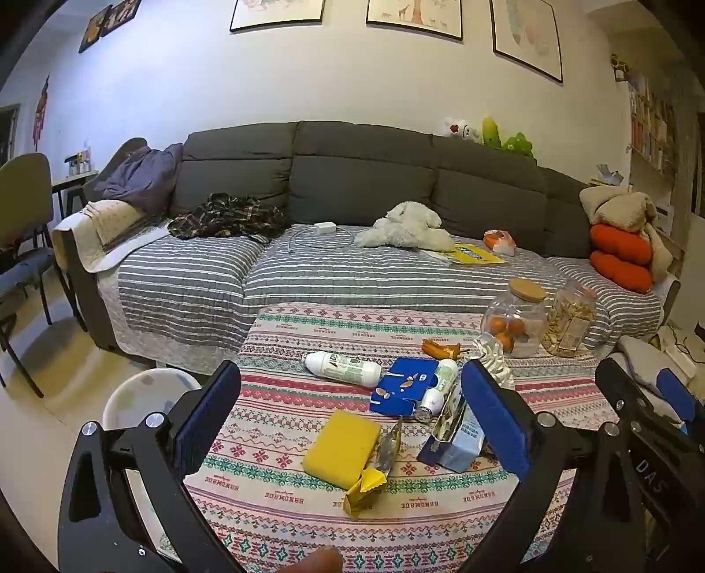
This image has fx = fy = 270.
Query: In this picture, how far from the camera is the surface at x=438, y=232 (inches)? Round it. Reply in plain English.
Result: From the lens, the surface at x=438, y=232 is about 31 in away.
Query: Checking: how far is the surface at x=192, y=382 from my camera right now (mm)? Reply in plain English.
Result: Looking through the camera, the surface at x=192, y=382 is about 351 mm away.
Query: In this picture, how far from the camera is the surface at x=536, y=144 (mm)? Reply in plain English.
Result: The distance from the camera to the surface at x=536, y=144 is 1082 mm.
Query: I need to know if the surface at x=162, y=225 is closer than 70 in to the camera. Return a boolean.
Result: True
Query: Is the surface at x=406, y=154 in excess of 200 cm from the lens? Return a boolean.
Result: False
